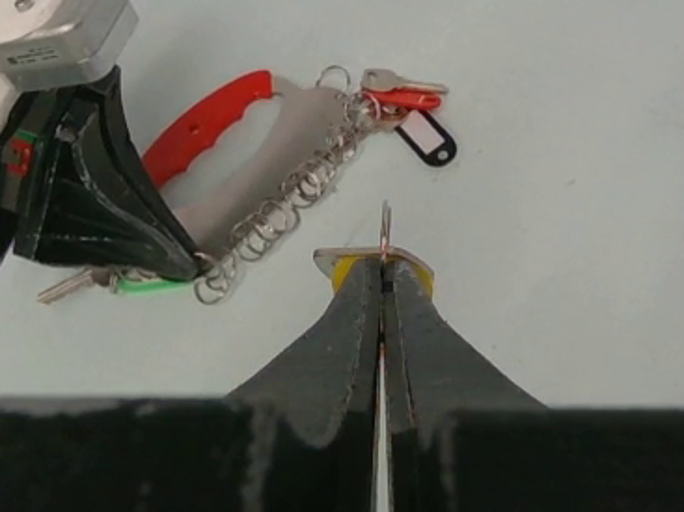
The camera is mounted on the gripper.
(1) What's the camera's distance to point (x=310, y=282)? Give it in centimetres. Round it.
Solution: The distance from the camera to point (x=310, y=282) is 39cm.
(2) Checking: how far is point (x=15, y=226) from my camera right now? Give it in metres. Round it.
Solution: Looking through the camera, point (x=15, y=226) is about 0.32m away.
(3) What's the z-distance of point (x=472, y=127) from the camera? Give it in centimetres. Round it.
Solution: The distance from the camera to point (x=472, y=127) is 42cm.
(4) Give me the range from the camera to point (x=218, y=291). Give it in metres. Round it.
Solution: The camera is separated from point (x=218, y=291) by 0.40m.
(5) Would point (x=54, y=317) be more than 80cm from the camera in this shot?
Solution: no
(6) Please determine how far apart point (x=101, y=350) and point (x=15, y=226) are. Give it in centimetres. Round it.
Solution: The Euclidean distance from point (x=101, y=350) to point (x=15, y=226) measures 10cm.
